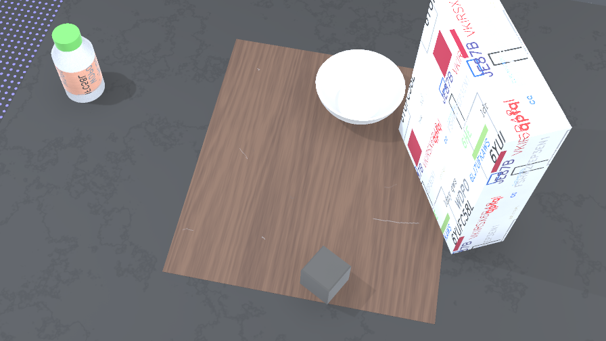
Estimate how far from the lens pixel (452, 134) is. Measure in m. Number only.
0.703
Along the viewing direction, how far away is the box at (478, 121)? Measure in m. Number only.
0.638
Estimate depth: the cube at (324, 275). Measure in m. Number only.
0.726
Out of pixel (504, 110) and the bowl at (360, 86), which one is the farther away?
bowl at (360, 86)
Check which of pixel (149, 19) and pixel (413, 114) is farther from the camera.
pixel (149, 19)
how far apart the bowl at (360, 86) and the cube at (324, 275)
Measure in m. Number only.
0.270
